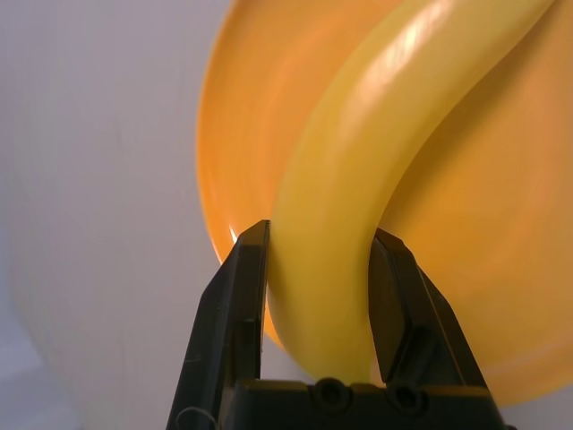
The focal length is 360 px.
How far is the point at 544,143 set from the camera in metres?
0.11

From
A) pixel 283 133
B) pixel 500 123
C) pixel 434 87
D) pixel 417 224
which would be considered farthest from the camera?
pixel 283 133

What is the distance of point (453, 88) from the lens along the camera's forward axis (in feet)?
0.30

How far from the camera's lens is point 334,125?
97 millimetres

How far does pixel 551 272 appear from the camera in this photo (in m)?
0.11

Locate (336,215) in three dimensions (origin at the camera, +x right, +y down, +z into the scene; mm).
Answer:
(14, 0, 99)

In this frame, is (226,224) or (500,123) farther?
(226,224)

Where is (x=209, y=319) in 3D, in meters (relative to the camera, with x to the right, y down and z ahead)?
(-0.018, 0.024, 0.082)

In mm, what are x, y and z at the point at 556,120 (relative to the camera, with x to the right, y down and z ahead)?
(79, -28, 103)

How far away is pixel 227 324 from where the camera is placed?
0.08 m

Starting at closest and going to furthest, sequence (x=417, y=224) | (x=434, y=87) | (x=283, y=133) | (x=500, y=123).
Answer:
(x=434, y=87) → (x=500, y=123) → (x=417, y=224) → (x=283, y=133)

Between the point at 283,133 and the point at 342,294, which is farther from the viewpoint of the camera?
the point at 283,133

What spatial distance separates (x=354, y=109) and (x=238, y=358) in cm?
6.8

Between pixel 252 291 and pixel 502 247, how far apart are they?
0.286 ft

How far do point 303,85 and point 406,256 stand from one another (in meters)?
0.10

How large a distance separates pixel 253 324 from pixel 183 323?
22.2 centimetres

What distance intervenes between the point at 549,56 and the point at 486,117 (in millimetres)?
22

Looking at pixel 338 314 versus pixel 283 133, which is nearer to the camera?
pixel 338 314

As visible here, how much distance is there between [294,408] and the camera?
56 mm

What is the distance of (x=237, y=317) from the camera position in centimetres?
7.8

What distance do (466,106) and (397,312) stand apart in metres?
0.07

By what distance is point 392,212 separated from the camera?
136 mm

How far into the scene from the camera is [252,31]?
171mm
